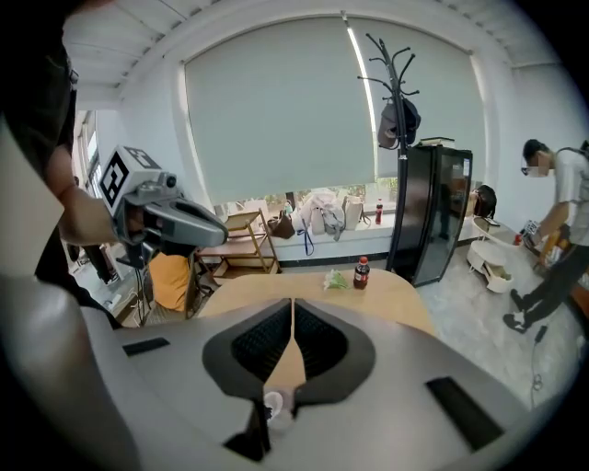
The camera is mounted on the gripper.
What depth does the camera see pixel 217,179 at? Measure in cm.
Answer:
130.7 cm, roughly.
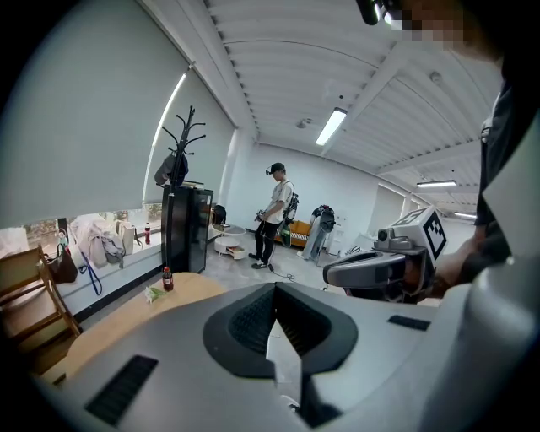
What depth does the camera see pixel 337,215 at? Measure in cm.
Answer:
328.6 cm, roughly.
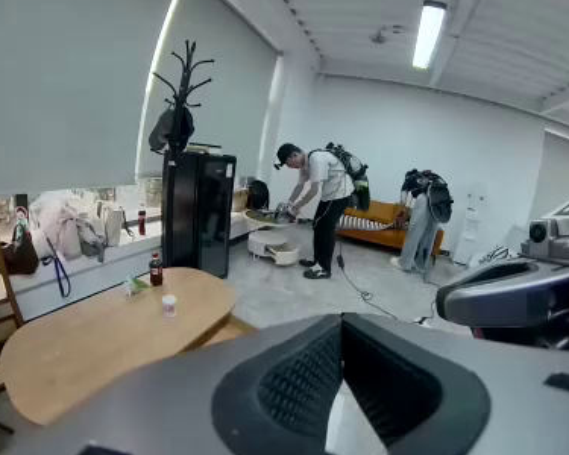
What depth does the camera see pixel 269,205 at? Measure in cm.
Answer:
322.3 cm, roughly.
